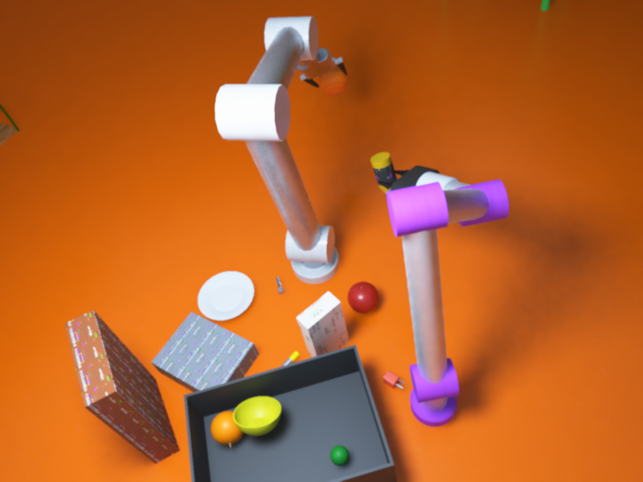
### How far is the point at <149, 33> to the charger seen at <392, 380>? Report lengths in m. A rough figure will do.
1.9 metres

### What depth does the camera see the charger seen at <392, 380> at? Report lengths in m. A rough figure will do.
1.2 metres

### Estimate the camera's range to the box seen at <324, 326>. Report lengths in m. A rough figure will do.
1.2 metres

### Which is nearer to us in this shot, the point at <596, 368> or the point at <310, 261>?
the point at <596, 368>

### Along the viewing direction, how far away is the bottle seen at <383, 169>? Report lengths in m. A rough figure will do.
1.2 metres

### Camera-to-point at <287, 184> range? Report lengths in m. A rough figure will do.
1.1 metres

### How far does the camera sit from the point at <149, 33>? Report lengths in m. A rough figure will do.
2.4 metres

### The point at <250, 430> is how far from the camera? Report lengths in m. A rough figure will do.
1.1 metres

